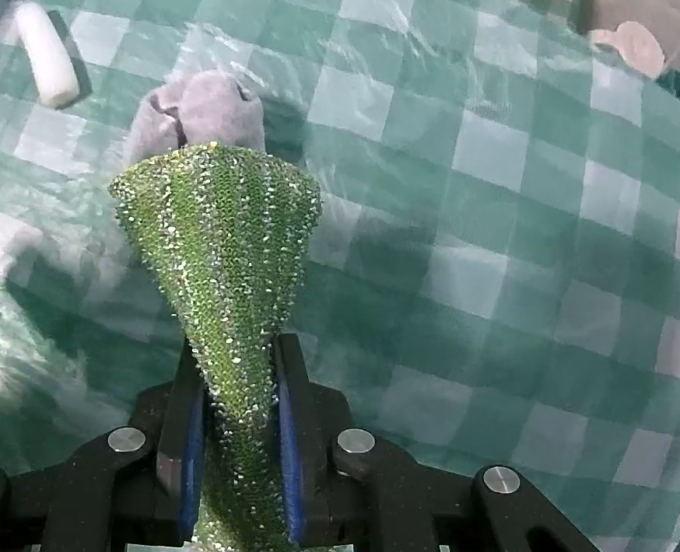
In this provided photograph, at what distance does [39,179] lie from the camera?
0.649 feet

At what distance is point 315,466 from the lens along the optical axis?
0.07m

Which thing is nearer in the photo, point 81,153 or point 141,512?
point 141,512

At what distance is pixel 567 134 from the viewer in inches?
8.41

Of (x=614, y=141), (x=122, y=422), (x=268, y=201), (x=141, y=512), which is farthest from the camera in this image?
(x=614, y=141)

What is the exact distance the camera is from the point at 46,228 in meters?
0.20

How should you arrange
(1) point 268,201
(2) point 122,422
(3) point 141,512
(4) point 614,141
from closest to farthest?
1. (3) point 141,512
2. (1) point 268,201
3. (2) point 122,422
4. (4) point 614,141

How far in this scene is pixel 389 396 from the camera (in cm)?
20.2

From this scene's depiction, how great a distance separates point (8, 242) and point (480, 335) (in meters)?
0.23

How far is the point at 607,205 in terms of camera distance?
21.2cm

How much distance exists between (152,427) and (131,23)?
0.21 meters

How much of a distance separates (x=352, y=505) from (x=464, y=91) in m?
0.20

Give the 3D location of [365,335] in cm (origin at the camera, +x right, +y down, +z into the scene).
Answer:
(1.1, 2.5, 20.3)

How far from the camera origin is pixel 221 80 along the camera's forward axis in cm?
16.8

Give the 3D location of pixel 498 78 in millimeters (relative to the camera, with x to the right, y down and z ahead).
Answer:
(81, -93, 213)

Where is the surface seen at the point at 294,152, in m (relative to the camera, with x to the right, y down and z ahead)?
(-0.019, -0.054, 0.206)

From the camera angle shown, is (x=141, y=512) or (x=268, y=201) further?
(x=268, y=201)

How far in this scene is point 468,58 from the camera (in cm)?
21.3

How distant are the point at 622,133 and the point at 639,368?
118mm

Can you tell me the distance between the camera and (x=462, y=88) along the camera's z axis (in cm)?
21.2

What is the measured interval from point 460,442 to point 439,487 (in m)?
0.14

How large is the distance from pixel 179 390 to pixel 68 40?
0.22 m

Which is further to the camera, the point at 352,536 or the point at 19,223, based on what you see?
the point at 19,223
